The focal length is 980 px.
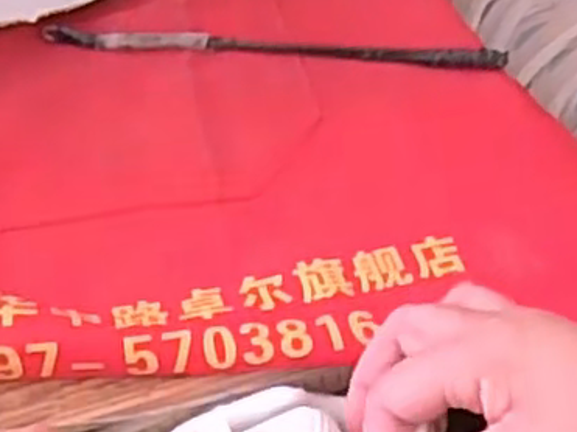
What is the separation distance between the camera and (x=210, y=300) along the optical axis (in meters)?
0.41

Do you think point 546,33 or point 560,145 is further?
point 546,33

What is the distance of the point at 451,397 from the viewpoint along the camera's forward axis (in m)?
0.32

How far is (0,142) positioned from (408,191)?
188 millimetres

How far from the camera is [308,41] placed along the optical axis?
1.675 ft

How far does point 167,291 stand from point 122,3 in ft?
0.58

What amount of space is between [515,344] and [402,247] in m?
0.13

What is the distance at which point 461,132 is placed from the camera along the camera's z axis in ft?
1.55

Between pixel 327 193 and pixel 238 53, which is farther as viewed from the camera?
pixel 238 53

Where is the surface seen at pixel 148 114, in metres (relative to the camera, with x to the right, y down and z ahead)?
(-0.067, -0.049, 0.470)

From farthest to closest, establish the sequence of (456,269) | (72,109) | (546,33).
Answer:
(546,33)
(72,109)
(456,269)

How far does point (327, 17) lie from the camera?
1.706ft

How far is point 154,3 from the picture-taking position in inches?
20.26

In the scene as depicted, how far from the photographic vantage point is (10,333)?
374mm

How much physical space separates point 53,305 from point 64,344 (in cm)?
2.5

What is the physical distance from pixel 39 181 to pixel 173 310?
9.0cm

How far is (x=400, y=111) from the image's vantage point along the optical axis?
47.9 centimetres

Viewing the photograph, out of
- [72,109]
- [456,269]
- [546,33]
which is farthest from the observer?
[546,33]

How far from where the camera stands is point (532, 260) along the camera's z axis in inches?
16.98

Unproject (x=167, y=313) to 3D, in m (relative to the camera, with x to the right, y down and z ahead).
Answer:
(-0.050, 0.040, 0.400)

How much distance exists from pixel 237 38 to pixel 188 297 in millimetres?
159

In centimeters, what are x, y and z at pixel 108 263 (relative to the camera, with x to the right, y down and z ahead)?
(-7.7, 2.0, 41.6)

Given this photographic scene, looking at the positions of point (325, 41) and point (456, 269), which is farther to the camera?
point (325, 41)
